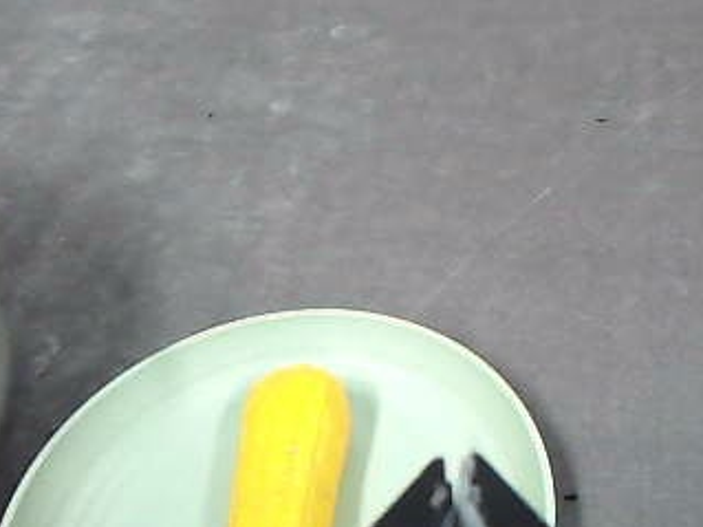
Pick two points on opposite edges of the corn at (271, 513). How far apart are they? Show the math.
Real size ≈ 3.7 cm
Opposite edges: (229, 507), (334, 523)
Size in the image = √((334 − 229)² + (523 − 507)²) = 106 px
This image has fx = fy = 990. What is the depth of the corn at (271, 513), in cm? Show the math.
Distance from the camera = focal length × real size / size in the image = 990 × 3.7 / 106 = 34.6 cm
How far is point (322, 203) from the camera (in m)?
0.515
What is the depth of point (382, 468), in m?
0.392
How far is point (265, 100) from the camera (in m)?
0.585
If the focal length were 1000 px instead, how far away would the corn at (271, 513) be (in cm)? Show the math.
Distance from the camera = focal length × real size / size in the image = 1000 × 3.7 / 106 = 34.9 cm
